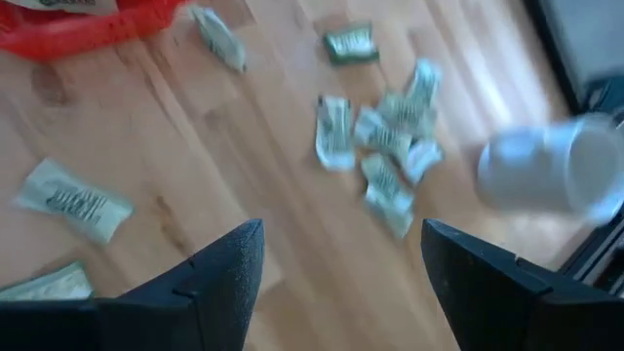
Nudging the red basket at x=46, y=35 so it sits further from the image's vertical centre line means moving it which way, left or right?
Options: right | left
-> left
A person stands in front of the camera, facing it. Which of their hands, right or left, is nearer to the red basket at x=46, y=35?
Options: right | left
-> right
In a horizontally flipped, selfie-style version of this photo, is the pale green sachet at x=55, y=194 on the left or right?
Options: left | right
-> right
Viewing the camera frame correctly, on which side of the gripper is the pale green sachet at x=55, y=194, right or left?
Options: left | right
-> left
